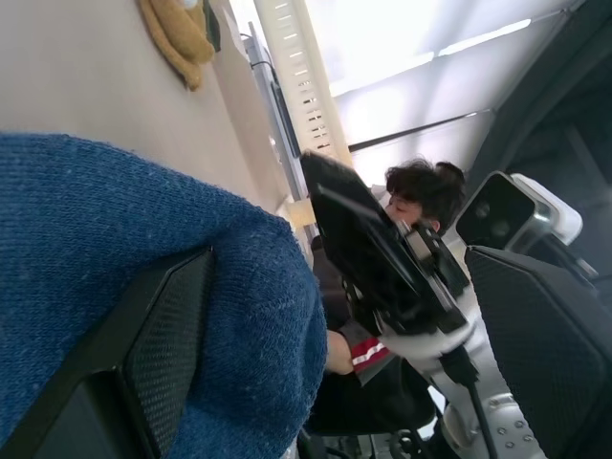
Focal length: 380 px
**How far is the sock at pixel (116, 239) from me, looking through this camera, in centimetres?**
7.8 cm

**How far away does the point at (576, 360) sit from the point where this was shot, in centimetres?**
6.1 cm

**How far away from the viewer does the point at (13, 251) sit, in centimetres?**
6.7 cm

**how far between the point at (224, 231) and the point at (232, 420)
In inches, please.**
1.9 in

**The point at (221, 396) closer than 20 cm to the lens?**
Yes

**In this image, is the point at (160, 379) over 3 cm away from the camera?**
Yes

